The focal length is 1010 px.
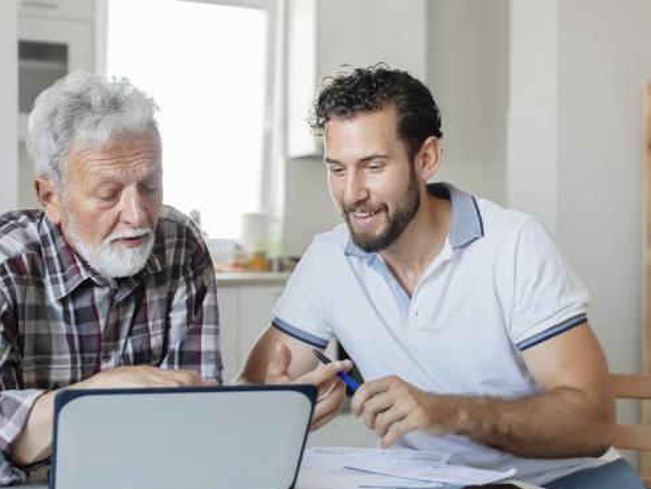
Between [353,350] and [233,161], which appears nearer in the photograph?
[353,350]

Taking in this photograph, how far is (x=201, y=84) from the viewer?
559 centimetres

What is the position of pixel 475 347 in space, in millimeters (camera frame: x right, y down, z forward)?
(285, 196, 1904)

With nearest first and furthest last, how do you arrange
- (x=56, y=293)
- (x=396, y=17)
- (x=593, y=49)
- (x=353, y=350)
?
1. (x=56, y=293)
2. (x=353, y=350)
3. (x=593, y=49)
4. (x=396, y=17)

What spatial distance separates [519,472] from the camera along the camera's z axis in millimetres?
1877

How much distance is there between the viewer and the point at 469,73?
6008mm

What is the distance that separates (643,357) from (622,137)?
76cm

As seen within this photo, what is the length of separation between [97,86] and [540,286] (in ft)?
2.85

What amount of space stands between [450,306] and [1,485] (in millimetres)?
875

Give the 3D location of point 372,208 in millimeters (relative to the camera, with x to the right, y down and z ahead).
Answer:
(90, -68, 1938)

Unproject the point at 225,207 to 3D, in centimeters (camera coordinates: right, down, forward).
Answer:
(-55, -20, 558)

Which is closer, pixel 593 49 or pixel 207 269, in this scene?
pixel 207 269

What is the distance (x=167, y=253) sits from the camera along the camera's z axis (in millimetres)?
1897

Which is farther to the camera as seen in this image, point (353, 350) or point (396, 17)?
point (396, 17)

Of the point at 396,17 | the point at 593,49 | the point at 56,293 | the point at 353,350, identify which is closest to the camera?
the point at 56,293

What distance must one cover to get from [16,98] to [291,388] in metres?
1.97

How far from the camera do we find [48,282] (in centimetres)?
170

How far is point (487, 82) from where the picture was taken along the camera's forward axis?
604 cm

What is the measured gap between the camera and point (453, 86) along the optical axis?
5951 millimetres

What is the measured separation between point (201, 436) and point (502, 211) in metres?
0.95

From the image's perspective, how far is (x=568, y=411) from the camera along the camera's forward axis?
1.76m

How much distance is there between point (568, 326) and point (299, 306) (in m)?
0.56

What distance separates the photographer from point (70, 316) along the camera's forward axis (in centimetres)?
173
